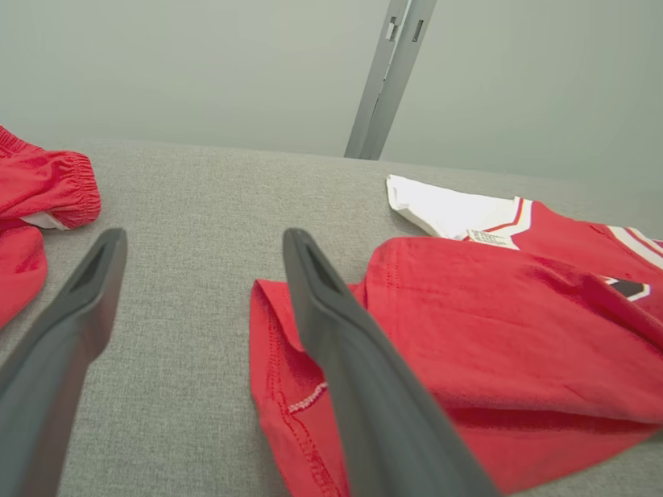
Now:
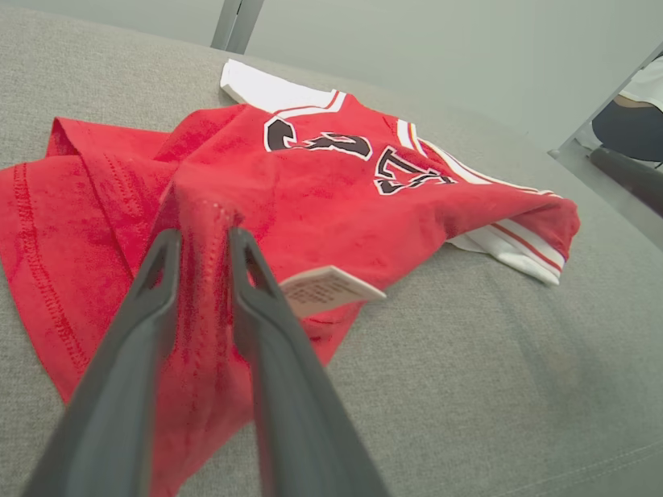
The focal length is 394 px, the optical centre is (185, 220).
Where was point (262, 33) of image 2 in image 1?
[402, 130]
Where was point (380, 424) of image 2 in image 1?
out of view
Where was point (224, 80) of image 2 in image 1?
[395, 201]
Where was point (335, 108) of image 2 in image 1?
[525, 222]
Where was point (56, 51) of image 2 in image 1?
[230, 188]
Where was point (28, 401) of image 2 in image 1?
out of view
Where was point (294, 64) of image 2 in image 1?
[440, 155]
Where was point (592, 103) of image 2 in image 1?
out of view
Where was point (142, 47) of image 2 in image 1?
[303, 172]
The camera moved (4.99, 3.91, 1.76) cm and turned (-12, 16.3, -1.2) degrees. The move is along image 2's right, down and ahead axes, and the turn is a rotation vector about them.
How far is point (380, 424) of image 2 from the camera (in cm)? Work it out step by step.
Same point in image 1: out of view, so can't triangulate
Estimated depth ≈ 19.5 cm
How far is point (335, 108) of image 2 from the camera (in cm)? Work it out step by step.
Same point in image 1: (525, 222)
Lens distortion: too large to triangulate
Estimated depth ≈ 38.6 cm
